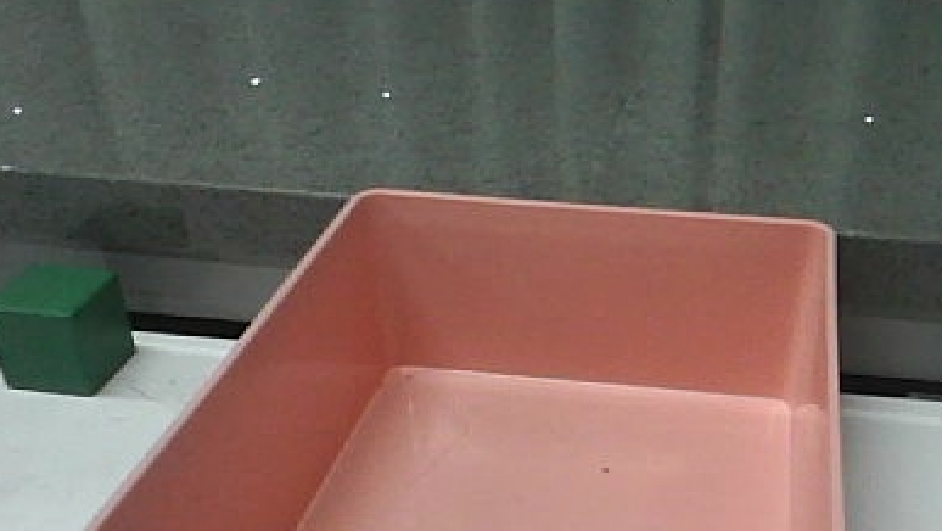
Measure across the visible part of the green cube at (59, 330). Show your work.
Physical span ≈ 6.9 cm
Opposite edges: (43, 267), (75, 392)
Apparent span = √((75 − 43)² + (392 − 267)²) = 129 px
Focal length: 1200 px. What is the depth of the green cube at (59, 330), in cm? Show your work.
Distance = focal length × physical span ÷ apparent span = 1200 × 6.9 ÷ 129 = 64.2 cm
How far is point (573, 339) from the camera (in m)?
0.623
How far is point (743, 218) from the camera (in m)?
0.580
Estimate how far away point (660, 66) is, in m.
0.806
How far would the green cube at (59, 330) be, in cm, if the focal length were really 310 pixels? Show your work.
Distance = focal length × physical span ÷ apparent span = 310 × 6.9 ÷ 129 = 16.6 cm
